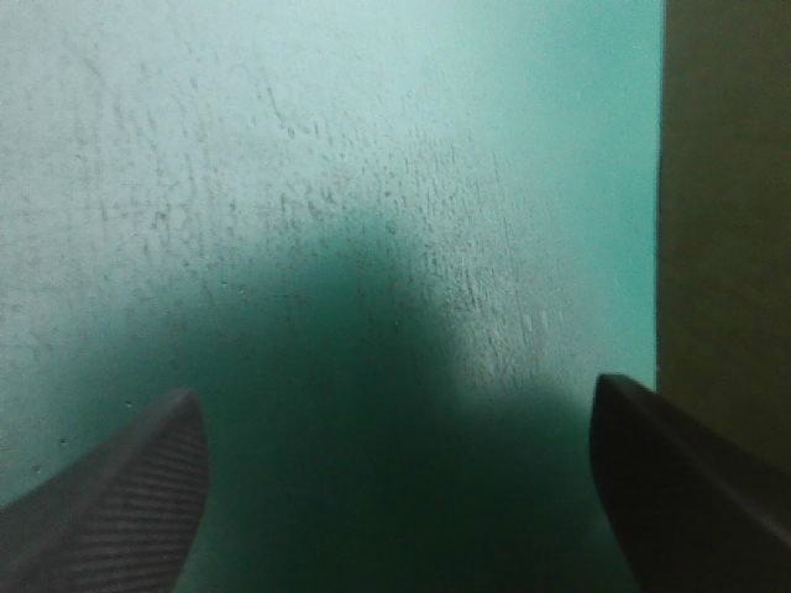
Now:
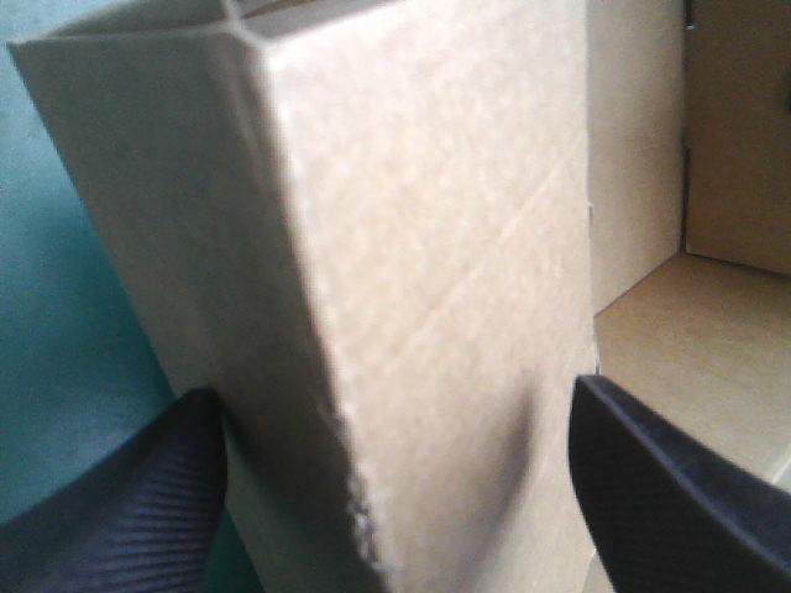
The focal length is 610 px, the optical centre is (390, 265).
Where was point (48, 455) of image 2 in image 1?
out of view
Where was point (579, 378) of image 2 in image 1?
on the gripper
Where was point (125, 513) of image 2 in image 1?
on the gripper
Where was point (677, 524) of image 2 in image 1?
on the gripper
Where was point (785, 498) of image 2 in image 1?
on the gripper
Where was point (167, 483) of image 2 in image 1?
on the gripper
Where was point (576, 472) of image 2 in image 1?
on the gripper
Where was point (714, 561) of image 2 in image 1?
on the gripper
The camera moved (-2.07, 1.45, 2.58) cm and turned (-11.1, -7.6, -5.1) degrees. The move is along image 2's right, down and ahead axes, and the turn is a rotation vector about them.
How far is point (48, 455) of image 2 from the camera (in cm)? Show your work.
Same point in image 1: out of view, so can't triangulate
Depth ≈ 23.6 cm
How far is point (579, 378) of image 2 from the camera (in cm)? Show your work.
Same point in image 1: it moves with the camera, so can't triangulate
Depth ≈ 11.5 cm
